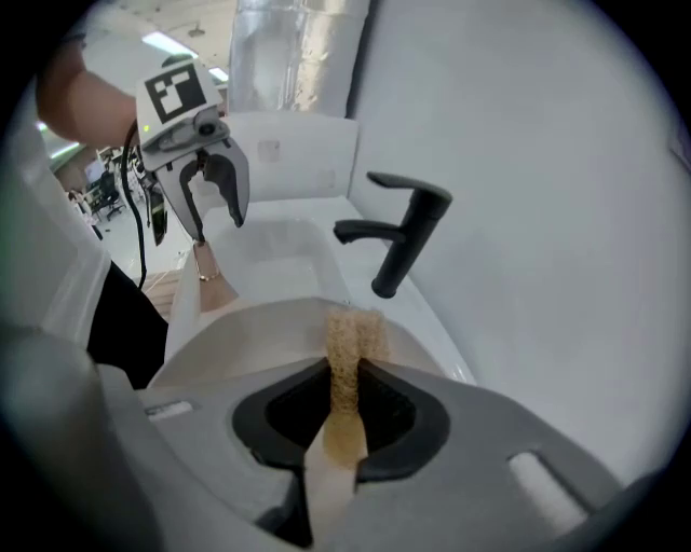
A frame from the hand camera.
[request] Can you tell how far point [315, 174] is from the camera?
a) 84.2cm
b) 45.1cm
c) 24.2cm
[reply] b
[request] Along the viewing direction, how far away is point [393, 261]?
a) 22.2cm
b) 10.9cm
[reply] a
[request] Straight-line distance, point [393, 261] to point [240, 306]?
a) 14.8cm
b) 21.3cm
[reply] b
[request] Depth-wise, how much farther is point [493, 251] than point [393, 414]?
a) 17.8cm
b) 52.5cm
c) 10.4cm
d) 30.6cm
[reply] c
